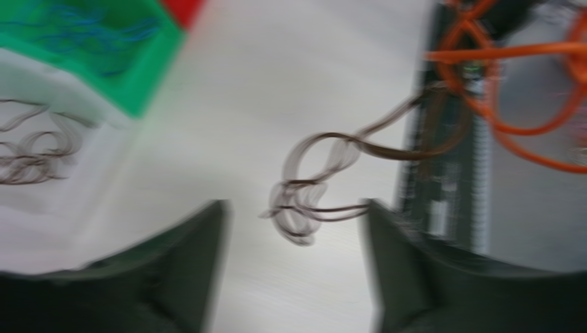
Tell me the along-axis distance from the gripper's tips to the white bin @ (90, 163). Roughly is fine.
89 mm

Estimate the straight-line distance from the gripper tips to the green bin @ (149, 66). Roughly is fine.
251 mm

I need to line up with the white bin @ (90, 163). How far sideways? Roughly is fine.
left: 180 mm

